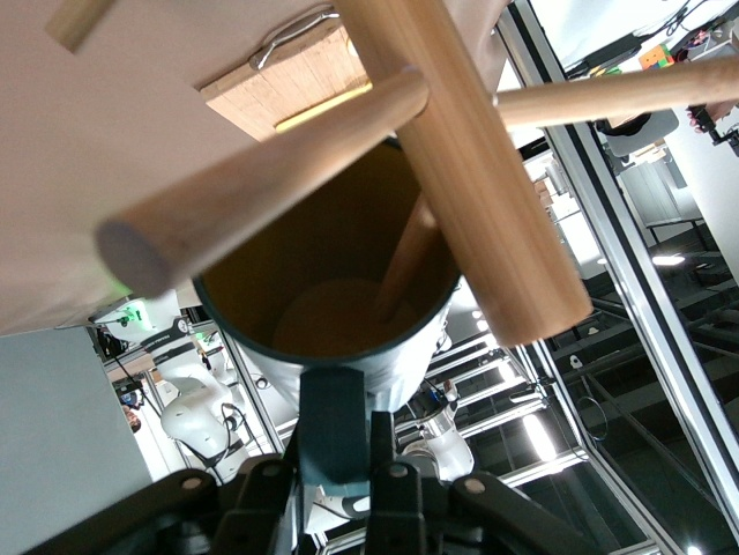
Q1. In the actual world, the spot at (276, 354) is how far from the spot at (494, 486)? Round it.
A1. 6 centimeters

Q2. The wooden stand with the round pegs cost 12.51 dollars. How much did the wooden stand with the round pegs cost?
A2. The wooden stand cost 12.51 dollars.

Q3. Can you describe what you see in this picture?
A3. A gripper holds a mug by its handle beside a wooden stand with round pegs, with white robot arms and metal framing in the background.

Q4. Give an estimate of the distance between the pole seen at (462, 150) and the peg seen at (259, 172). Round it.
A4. 6 centimeters

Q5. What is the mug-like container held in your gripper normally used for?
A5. Holding drinks

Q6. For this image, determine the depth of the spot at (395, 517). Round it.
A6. 9 centimeters

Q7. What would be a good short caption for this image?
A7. Robot gripper with a mug at a wooden peg stand

